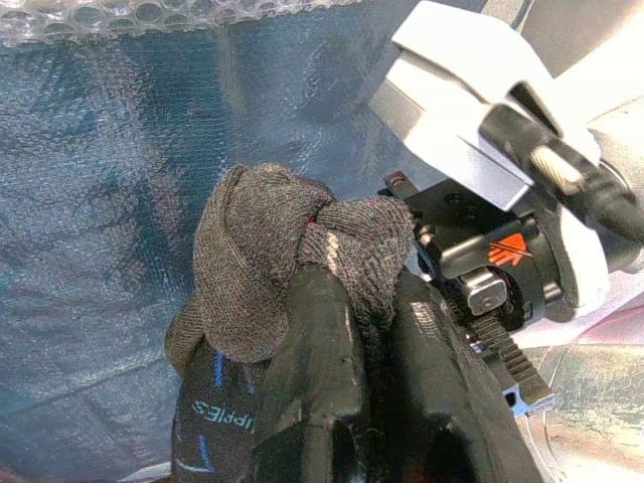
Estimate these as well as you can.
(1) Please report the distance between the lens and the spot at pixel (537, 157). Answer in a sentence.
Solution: The spot at pixel (537, 157) has a depth from the camera of 3.2 inches.
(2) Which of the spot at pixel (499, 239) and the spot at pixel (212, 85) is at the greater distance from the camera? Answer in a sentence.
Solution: Out of the spot at pixel (499, 239) and the spot at pixel (212, 85), the one further from the camera is the spot at pixel (212, 85).
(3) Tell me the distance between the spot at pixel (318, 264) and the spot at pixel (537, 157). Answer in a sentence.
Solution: The estimated distance from the spot at pixel (537, 157) to the spot at pixel (318, 264) is 1.9 inches.
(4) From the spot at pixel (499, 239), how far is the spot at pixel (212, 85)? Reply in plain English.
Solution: Straight-line distance, the spot at pixel (499, 239) to the spot at pixel (212, 85): 4.9 inches.
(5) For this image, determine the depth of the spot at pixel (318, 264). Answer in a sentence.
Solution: From where the picture was taken, the spot at pixel (318, 264) is about 3.4 inches away.
